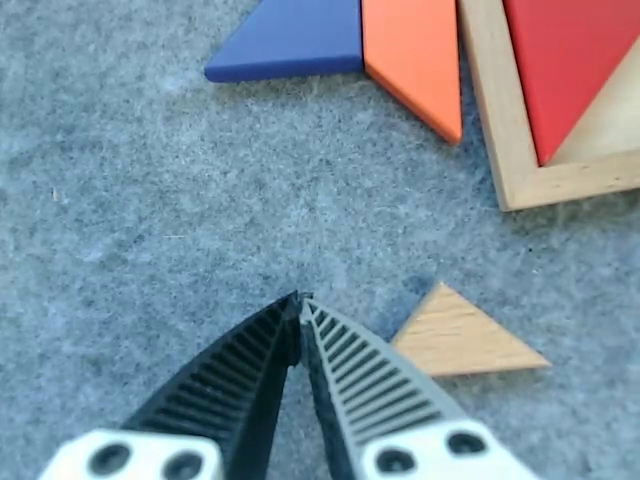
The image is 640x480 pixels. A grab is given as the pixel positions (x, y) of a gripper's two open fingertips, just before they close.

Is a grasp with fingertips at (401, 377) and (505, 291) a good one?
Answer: Yes

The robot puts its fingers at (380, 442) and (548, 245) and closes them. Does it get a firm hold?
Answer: Yes

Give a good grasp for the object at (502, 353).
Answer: [[377, 421], [538, 254]]

